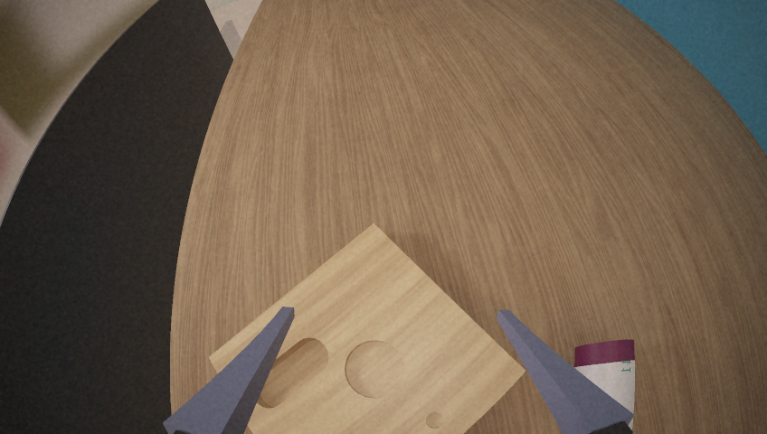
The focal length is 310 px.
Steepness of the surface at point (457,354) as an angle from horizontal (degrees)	0 degrees
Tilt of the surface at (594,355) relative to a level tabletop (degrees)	50 degrees
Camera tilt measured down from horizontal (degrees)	59 degrees
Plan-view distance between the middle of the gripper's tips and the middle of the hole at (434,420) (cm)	6.1 centimeters
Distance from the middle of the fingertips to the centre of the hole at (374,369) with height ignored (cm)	3.2 centimeters
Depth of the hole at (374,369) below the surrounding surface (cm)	0.5 centimeters
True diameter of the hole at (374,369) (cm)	4.2 centimeters
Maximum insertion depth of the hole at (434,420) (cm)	0.3 centimeters
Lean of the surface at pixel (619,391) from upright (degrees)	86 degrees
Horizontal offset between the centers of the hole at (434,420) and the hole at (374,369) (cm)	5.5 centimeters
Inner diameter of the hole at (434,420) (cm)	1.2 centimeters
